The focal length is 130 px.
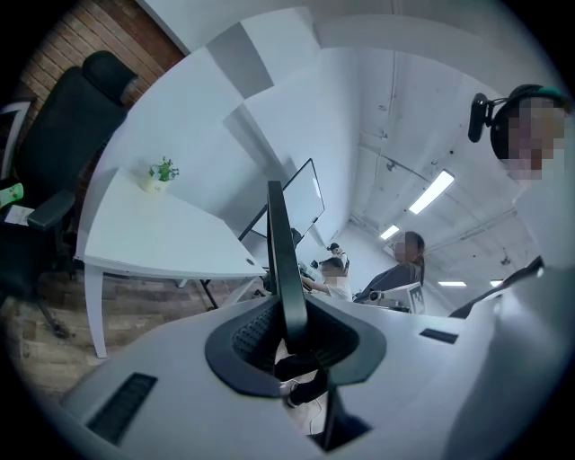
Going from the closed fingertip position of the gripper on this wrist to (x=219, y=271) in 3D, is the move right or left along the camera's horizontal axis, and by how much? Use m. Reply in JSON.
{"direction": "left", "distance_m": 0.274}

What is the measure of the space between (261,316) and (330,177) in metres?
2.247

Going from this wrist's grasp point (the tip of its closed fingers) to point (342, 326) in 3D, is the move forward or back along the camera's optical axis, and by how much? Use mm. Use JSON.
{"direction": "back", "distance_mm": 49}

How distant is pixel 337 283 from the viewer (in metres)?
1.330

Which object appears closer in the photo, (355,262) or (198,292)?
(198,292)

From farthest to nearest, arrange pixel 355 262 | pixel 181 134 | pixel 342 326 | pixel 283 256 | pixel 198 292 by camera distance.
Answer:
pixel 355 262
pixel 198 292
pixel 181 134
pixel 283 256
pixel 342 326

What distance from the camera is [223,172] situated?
3.252ft

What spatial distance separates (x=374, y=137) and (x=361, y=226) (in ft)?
11.219

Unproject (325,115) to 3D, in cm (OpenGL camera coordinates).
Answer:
(38.6, 121.7, -116.3)

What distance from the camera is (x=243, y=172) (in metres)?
1.137

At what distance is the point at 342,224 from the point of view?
14.325 ft

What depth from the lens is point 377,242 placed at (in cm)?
434.9

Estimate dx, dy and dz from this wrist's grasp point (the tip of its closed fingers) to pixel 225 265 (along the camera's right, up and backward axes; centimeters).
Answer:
(-28.1, -10.2, -43.2)

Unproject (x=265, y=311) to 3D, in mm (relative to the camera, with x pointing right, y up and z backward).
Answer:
(-15, -53, -80)

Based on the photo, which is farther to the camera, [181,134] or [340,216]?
[340,216]

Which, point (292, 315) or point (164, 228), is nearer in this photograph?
point (292, 315)

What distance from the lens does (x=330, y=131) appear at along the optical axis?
1.370 metres

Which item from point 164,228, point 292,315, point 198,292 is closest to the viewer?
point 292,315

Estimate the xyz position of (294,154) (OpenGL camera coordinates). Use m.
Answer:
(0.048, 0.744, -1.230)

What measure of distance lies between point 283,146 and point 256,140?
0.240 metres

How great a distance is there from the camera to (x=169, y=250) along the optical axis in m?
0.342

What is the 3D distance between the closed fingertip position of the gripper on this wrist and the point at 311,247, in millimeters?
3690

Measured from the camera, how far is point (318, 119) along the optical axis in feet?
3.734

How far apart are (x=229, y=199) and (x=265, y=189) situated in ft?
1.375

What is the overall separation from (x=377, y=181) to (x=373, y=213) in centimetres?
130.9

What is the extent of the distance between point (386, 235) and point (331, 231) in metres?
1.663

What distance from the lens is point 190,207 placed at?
29.76 inches
